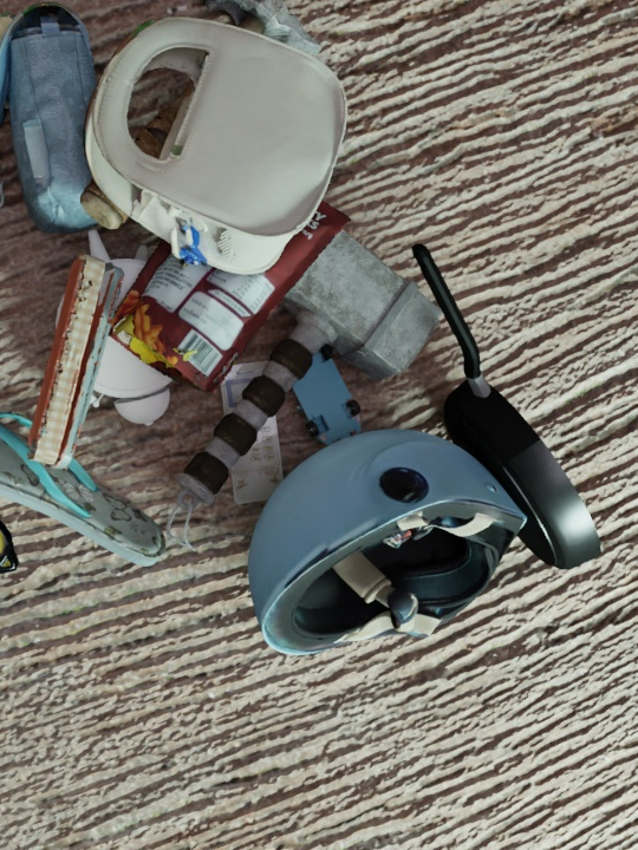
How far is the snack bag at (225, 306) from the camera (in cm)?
93.9
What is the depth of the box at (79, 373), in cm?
91.8
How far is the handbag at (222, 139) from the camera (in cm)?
89.7
